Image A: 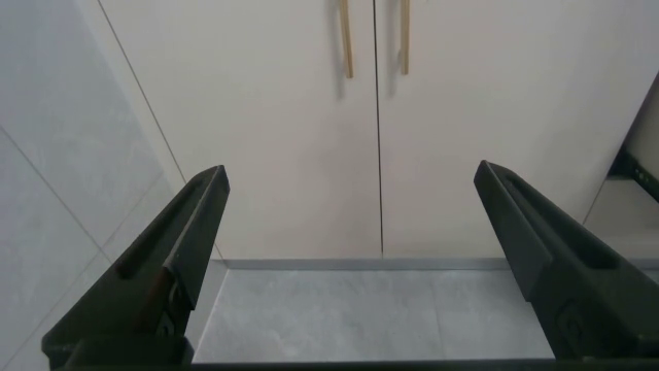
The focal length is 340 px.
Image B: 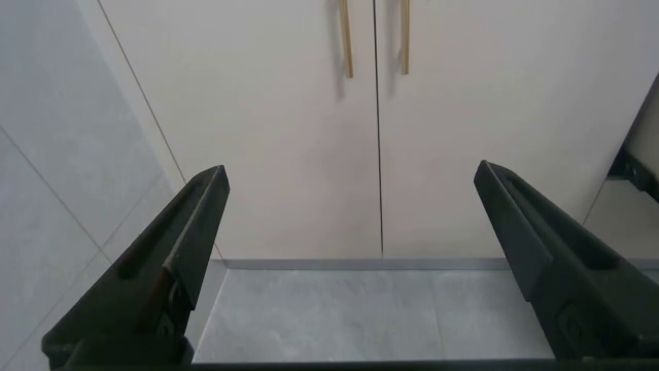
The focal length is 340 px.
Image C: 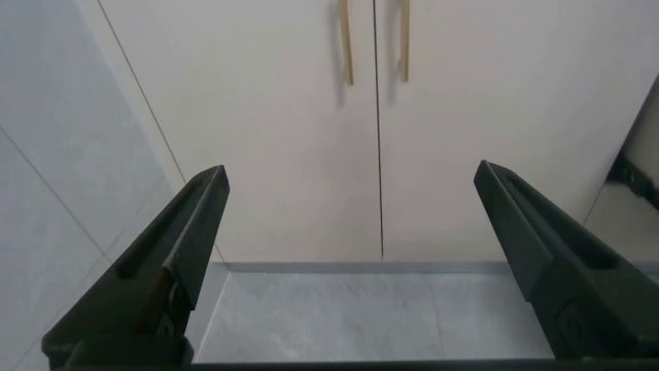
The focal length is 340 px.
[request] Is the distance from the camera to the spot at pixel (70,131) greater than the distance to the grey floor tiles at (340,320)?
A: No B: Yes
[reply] A
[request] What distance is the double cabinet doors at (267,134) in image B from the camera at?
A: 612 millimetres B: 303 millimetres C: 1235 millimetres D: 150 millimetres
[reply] A
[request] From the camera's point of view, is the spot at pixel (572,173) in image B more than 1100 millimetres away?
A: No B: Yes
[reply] A
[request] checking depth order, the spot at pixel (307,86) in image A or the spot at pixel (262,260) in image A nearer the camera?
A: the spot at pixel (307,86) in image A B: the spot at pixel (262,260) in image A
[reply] A
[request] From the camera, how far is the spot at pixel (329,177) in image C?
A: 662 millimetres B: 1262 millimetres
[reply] A
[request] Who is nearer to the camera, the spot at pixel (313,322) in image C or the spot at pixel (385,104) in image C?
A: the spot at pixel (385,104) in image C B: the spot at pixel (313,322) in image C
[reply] A
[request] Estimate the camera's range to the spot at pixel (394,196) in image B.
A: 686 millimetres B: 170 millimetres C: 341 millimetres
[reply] A
